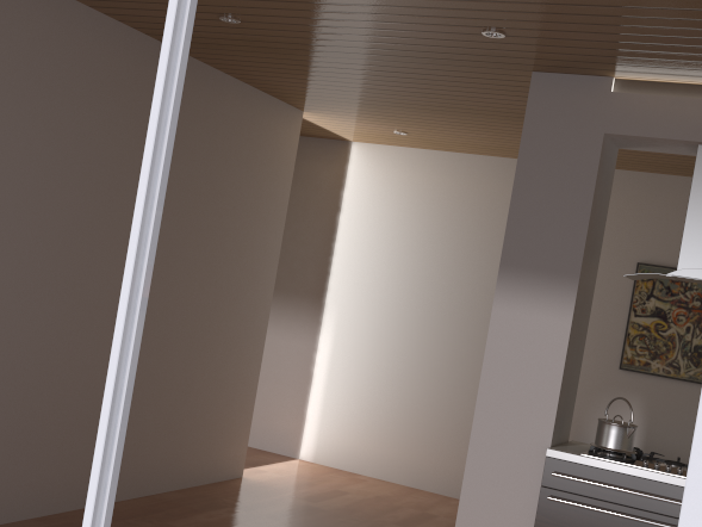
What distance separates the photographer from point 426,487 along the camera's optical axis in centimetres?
835

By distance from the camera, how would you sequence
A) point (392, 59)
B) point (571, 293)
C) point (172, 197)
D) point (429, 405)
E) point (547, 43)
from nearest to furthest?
point (547, 43) < point (571, 293) < point (392, 59) < point (172, 197) < point (429, 405)

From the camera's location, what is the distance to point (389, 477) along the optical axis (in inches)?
334

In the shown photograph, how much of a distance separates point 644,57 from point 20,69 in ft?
9.48

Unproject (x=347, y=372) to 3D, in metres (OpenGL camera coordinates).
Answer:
(-0.03, -0.90, -8.72)

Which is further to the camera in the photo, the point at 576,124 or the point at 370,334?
the point at 370,334

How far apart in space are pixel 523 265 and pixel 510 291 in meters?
0.14

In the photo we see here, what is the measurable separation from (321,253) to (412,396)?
1.44 metres

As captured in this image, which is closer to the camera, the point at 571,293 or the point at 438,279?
the point at 571,293

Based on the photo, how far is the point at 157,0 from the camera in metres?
5.08

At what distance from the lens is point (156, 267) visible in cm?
632

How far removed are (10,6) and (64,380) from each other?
197 cm

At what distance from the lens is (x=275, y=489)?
24.4ft

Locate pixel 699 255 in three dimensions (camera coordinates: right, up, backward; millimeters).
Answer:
(1616, 35, -4933)

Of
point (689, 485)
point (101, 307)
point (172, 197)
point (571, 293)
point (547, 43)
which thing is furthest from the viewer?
point (172, 197)

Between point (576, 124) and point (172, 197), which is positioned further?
point (172, 197)

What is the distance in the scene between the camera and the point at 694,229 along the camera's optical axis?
16.3 ft

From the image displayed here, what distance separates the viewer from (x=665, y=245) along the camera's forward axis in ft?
25.5

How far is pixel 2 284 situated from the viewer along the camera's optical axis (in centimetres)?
516

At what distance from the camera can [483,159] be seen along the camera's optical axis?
27.6ft

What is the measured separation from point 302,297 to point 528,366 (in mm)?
4027

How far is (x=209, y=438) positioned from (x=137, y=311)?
5.29 metres

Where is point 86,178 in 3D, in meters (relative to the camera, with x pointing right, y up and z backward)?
(-1.41, 0.45, -5.62)
